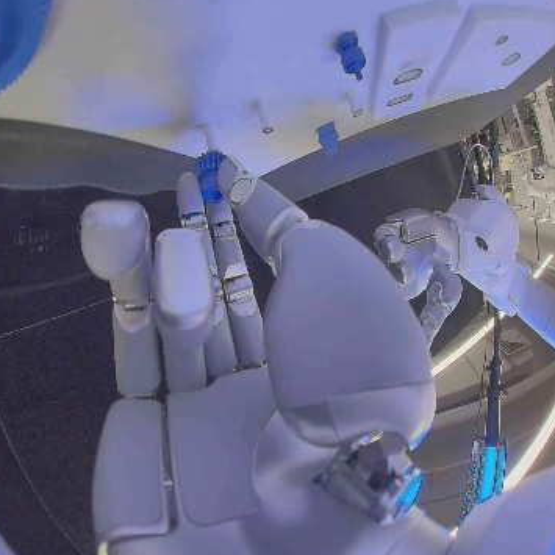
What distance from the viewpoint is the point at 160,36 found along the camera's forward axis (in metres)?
0.053

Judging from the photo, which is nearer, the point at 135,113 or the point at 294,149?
the point at 135,113

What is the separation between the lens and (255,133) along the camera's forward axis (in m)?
0.166

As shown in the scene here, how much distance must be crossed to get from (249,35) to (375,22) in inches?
2.73

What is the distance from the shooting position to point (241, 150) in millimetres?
191

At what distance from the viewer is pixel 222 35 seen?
0.210 ft

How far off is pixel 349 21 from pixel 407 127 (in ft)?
0.795

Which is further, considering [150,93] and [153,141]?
[153,141]

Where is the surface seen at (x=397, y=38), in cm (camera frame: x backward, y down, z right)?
(-7.3, -10.2, 6.8)

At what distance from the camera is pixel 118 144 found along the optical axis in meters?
0.111

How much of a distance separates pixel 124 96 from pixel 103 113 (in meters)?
0.016

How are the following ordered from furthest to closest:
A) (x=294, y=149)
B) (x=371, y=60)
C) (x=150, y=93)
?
1. (x=294, y=149)
2. (x=371, y=60)
3. (x=150, y=93)

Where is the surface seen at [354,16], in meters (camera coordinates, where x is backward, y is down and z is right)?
(-0.066, -0.101, 0.039)

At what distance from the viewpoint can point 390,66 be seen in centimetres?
9.7

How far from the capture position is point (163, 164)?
166mm

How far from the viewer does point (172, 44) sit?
5.9cm

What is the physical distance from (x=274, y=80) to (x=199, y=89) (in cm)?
4.6

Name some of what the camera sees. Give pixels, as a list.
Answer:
- small blue gear [208,166]
